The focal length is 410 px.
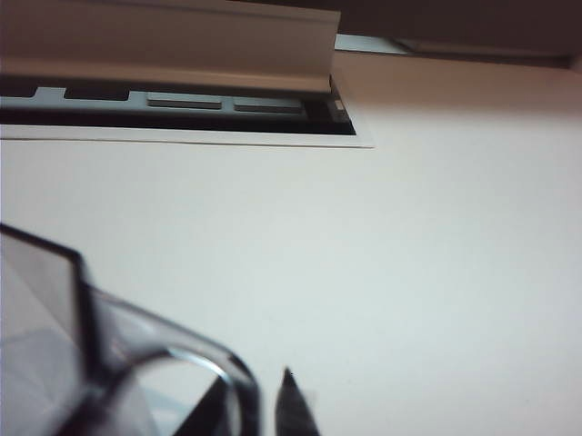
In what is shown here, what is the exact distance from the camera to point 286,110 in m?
0.333

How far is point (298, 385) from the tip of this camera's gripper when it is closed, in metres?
0.098

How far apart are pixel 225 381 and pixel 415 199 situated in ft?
0.574

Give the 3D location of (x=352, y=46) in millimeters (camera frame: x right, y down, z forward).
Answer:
(55, -178, 426)

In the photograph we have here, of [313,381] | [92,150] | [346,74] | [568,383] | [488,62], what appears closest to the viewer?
[313,381]

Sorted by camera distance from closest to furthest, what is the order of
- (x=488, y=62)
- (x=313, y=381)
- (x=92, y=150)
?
(x=313, y=381) < (x=92, y=150) < (x=488, y=62)

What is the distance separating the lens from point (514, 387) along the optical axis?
20.2 cm

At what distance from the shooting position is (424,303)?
22.7 cm

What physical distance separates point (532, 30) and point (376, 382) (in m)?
0.413

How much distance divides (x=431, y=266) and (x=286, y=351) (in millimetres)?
105

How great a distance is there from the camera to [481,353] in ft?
0.694

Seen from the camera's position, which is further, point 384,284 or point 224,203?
point 224,203

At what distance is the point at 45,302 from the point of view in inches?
7.52

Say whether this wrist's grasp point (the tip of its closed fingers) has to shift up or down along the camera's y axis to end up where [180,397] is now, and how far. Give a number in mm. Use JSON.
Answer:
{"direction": "down", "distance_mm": 36}

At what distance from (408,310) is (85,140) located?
0.226m

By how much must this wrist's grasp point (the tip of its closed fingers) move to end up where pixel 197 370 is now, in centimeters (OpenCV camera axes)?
(-3.5, 2.8, 8.6)

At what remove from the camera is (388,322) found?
0.215 metres

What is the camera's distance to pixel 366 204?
0.895 ft

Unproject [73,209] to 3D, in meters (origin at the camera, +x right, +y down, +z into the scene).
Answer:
(-0.125, -0.005, 0.230)

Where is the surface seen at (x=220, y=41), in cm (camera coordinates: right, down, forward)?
(-6.4, -14.5, 33.8)

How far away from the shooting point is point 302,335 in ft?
0.662

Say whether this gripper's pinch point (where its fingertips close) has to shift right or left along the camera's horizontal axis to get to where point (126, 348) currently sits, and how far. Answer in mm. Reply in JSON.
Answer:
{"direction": "left", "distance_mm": 66}

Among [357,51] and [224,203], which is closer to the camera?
[224,203]

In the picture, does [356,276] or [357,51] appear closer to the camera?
[356,276]

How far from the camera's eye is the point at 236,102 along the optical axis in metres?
0.330

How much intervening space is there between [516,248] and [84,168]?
276 millimetres

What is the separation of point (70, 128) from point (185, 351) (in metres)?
0.180
